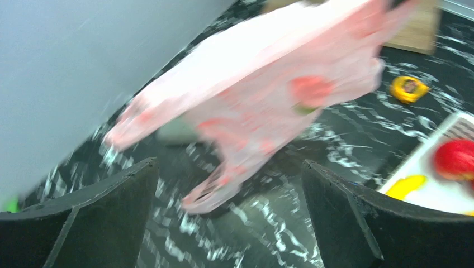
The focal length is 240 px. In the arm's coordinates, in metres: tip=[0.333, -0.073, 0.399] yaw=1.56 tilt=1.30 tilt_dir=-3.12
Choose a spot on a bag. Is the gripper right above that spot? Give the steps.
Bag: at (290, 64)
Going straight down, the gripper lands at: (250, 219)
Gap right in the picture ≈ 0.057 m
Gap up in the picture ≈ 0.126 m
Picture right, in the arm's axes = (cos(yaw), sin(yaw)) = (cos(1.56), sin(1.56)) = (0.011, 1.000)
Picture up, in the arm's axes = (-sin(yaw), cos(yaw)) = (-1.000, 0.011)
Move = gap right × picture right + gap up × picture up = 0.057 × (0.011, 1.000) + 0.126 × (-1.000, 0.011) = (-0.125, 0.058) m
Target = tip + move = (0.333, -0.073) + (-0.125, 0.058) = (0.208, -0.015) m
Length of the move = √((-0.125)² + 0.058²) = 0.138 m
Lined up (within 0.02 m)? 0.138 ≥ 0.02, so no
